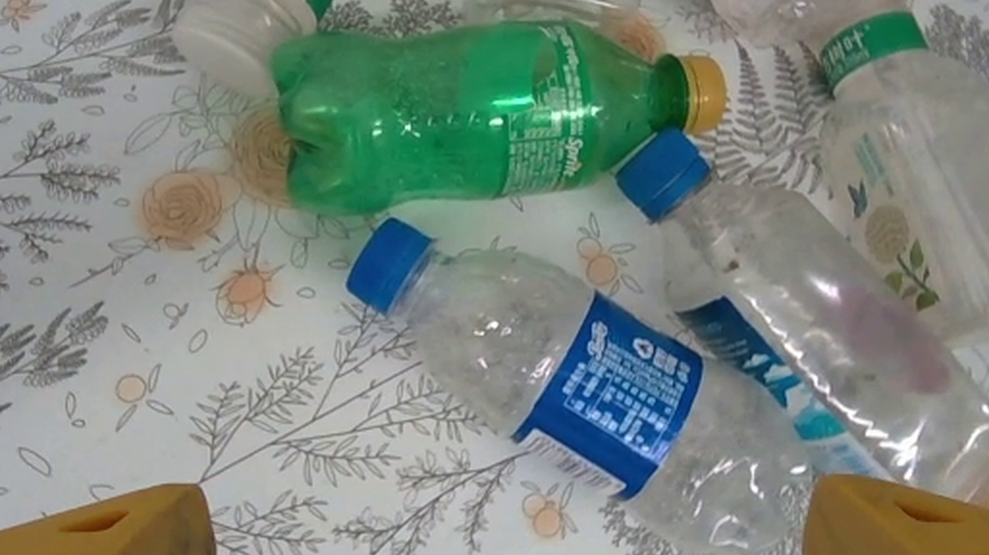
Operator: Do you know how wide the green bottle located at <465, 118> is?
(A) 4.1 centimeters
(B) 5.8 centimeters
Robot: B
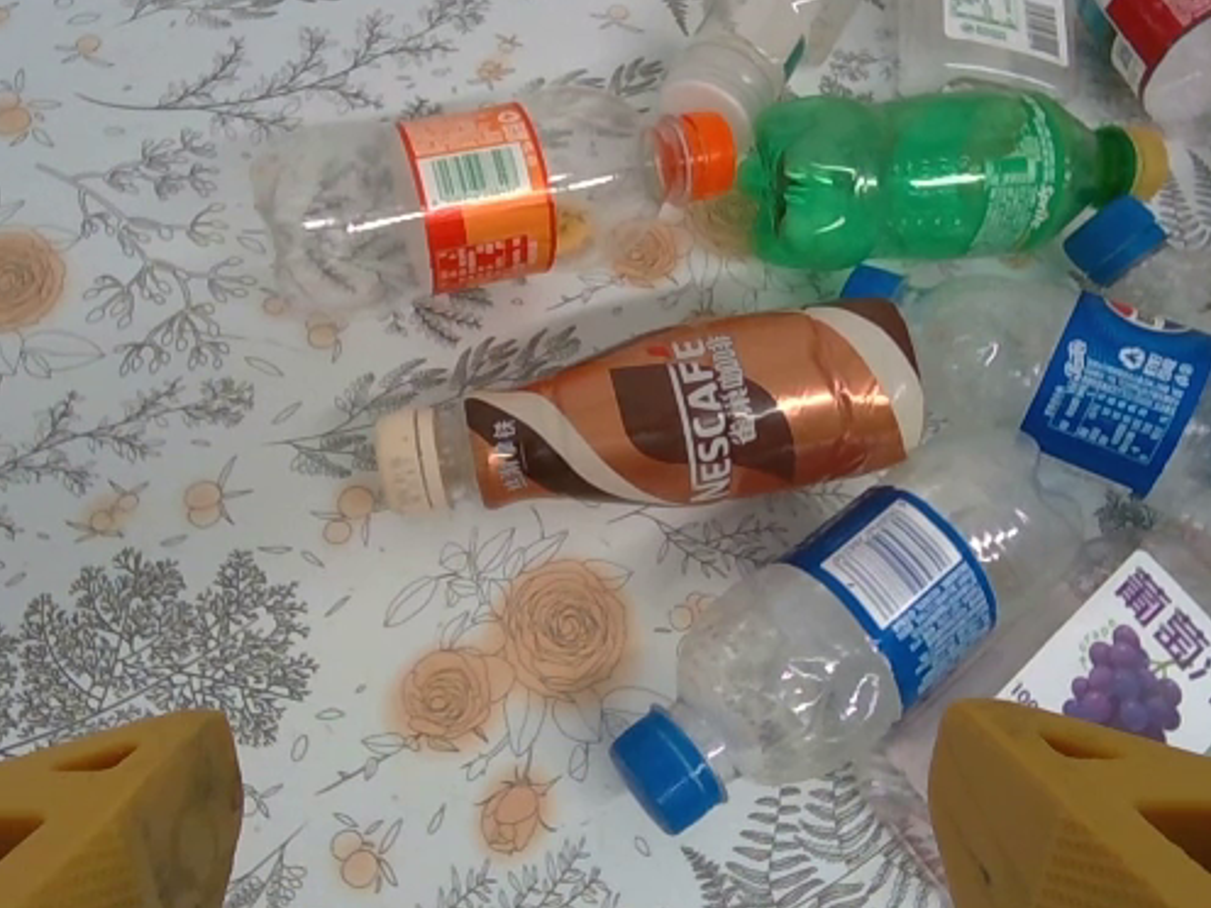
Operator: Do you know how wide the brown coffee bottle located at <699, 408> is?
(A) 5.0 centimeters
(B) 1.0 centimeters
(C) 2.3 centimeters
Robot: A
